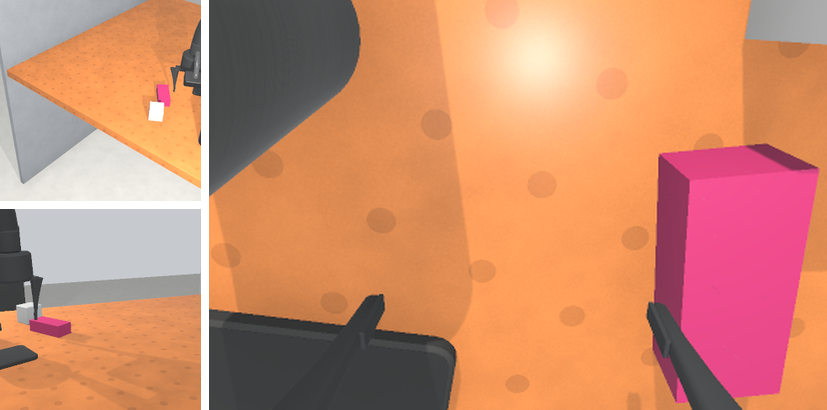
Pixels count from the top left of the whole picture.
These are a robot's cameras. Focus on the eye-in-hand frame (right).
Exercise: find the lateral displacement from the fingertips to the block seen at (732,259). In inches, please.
2.7 in to the right
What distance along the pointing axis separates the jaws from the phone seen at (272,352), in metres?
0.020 m
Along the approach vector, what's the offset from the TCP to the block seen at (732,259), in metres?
0.010 m
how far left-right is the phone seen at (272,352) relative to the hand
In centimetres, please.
9.4 cm to the left
